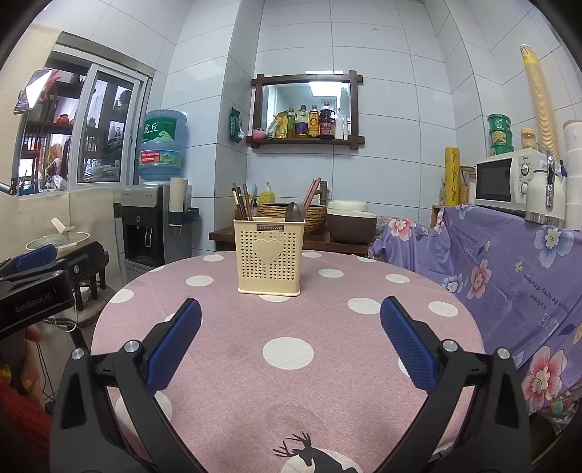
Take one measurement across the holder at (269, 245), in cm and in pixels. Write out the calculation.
True size ≈ 13.0 cm
Edge pixels: (236, 253), (300, 258)
Size in the image = √((300 − 236)² + (258 − 253)²) = 64 px
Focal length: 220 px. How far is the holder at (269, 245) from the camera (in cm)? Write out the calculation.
Depth = focal length × true size / size in the image = 220 × 13.0 / 64 = 44.7 cm
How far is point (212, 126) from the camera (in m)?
1.083
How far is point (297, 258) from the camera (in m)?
0.443
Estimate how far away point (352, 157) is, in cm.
133.8
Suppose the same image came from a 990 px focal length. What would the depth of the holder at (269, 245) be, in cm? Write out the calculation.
Depth = focal length × true size / size in the image = 990 × 13.0 / 64 = 201.1 cm
